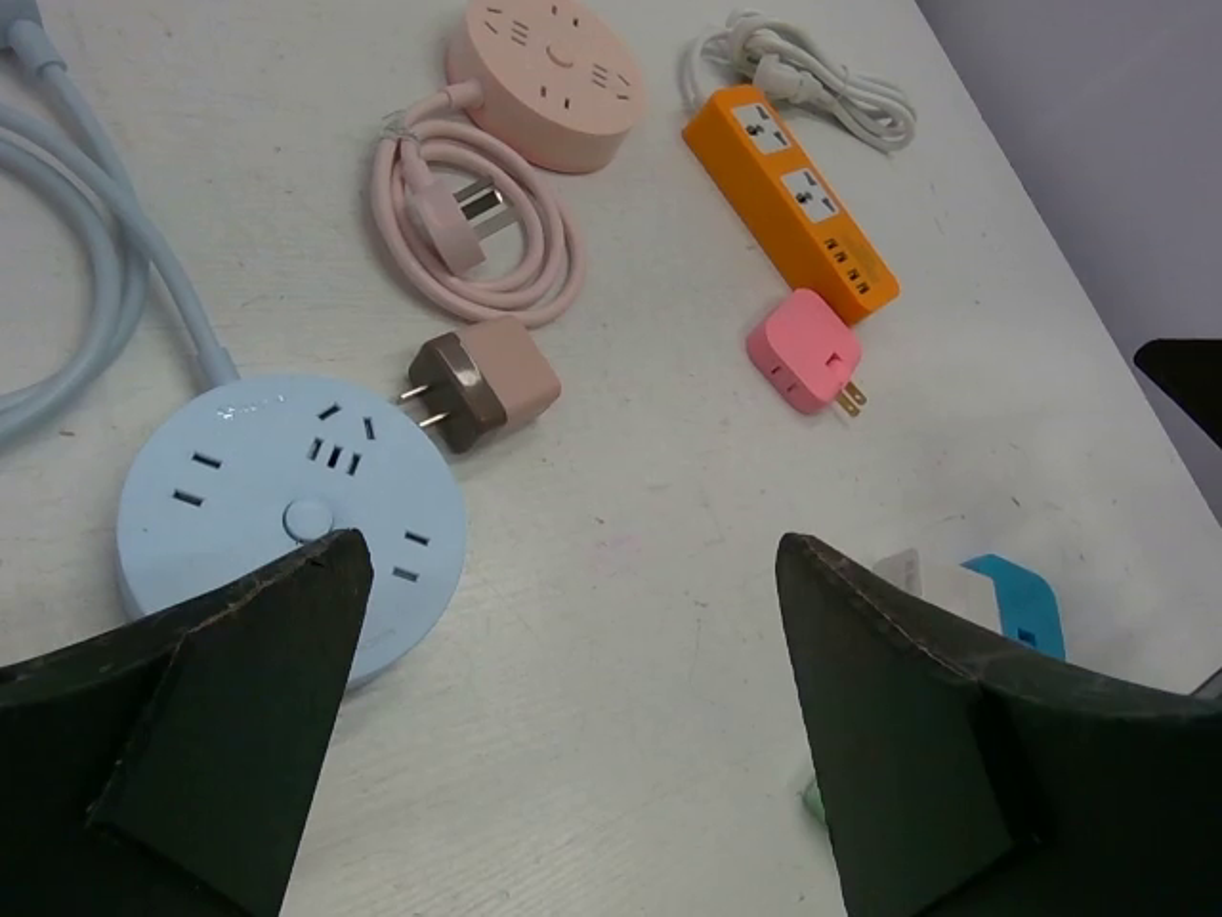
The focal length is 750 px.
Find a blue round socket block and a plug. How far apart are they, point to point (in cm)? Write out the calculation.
Blue round socket block: pixel (273, 463), depth ≈ 22.8 cm
Plug: pixel (482, 377), depth ≈ 28.1 cm
Offset in the image plane ≈ 6.4 cm
Depth offset = 28.1 − 22.8 = 5.3 cm
Total distance = √(offset in the image plane² + depth offset²) = √(6.4² + 5.3²) = 8.3 cm
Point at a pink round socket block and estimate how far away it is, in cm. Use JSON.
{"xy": [558, 75], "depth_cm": 37.2}
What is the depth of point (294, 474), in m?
0.23
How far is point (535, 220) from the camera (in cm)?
35.4
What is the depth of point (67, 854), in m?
0.07
